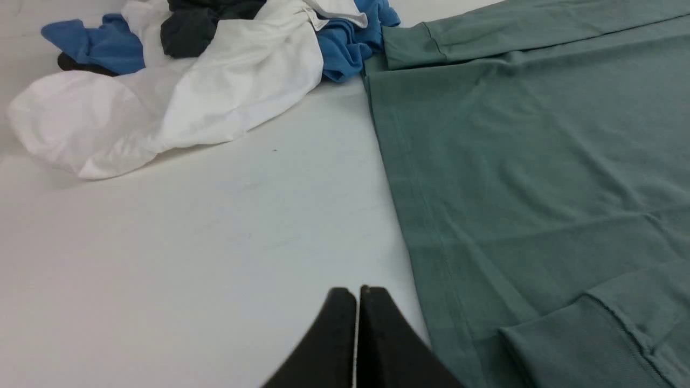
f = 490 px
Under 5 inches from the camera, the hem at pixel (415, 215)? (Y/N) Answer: N
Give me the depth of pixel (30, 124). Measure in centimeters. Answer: ~45.3 centimeters
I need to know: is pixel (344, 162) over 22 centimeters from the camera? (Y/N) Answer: Y
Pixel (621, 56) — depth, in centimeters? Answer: ~44.2 centimeters
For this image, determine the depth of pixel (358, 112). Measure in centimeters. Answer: ~44.5 centimeters
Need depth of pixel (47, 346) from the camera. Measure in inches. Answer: ~11.3 inches
